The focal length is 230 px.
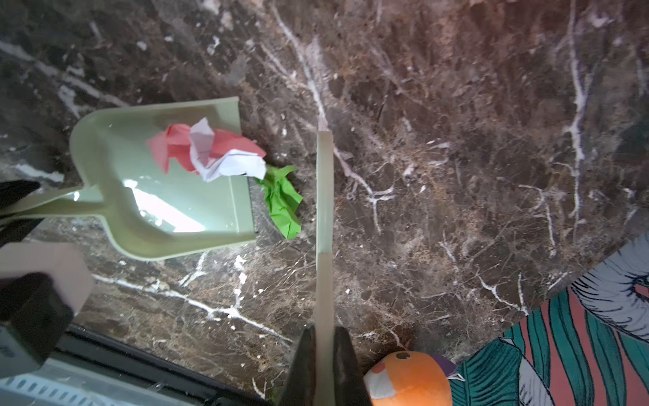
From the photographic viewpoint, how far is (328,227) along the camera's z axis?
0.302 feet

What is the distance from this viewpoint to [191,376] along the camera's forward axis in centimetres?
32.2

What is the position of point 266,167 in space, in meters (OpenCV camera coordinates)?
(-0.053, -0.039, 0.216)

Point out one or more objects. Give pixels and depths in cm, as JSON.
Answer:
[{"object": "pink scrap", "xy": [171, 149], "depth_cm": 18.5}, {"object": "green scrap", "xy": [282, 200], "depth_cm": 22.9}, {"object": "dustpan", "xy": [158, 210], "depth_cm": 22.3}]

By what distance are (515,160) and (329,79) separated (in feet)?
0.804

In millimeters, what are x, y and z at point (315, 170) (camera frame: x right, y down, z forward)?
(-7, -39, 236)

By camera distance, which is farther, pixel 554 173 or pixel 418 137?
pixel 554 173

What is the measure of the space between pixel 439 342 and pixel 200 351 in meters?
0.385

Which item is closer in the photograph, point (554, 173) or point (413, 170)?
point (413, 170)

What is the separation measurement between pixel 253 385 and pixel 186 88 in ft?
1.324

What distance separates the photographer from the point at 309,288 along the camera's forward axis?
0.297m

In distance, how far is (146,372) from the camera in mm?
303

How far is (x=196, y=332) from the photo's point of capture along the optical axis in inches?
11.50

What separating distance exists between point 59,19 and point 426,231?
1.235ft

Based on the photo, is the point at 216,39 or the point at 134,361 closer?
the point at 216,39

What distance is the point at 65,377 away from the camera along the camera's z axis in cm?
27.9

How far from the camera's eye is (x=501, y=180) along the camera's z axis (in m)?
0.283

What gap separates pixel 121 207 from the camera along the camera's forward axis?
20.8 cm
